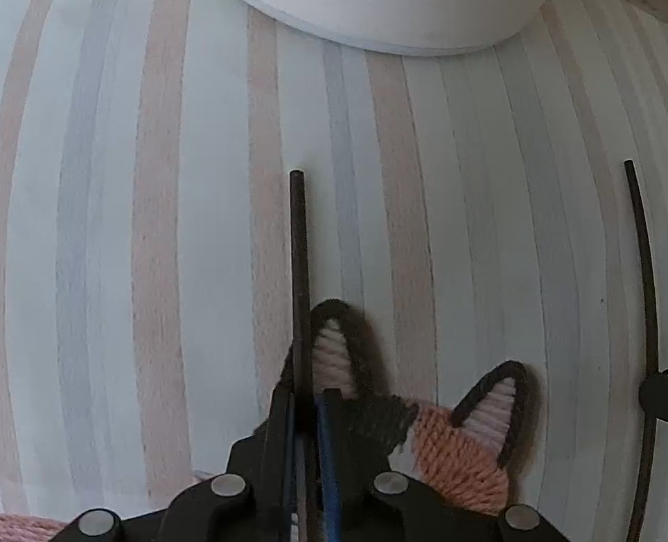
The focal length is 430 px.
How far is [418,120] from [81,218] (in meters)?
0.125

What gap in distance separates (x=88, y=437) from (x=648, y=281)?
0.236m

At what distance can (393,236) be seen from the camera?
0.478 feet

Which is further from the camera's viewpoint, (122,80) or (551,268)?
(551,268)

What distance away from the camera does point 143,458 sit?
4.87 inches

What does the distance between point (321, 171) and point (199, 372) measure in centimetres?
7.8

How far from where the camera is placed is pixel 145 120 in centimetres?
13.4

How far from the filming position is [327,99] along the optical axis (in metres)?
0.145

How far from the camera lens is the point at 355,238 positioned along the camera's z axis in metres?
0.144

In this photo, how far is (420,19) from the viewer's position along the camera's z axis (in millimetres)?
126

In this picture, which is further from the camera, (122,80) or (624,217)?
(624,217)

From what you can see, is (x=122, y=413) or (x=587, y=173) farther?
(x=587, y=173)

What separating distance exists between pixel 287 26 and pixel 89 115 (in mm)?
81

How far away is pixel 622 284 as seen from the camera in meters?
0.160

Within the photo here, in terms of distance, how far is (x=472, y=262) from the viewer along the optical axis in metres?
0.149

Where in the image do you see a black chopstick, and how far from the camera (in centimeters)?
(299, 277), 13.5 centimeters

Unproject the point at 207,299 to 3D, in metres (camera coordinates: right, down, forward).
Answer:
(-0.041, 0.009, 0.134)

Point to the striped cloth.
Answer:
[18, 235]

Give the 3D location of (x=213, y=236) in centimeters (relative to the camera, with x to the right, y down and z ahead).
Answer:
(-3.9, -1.1, 13.6)
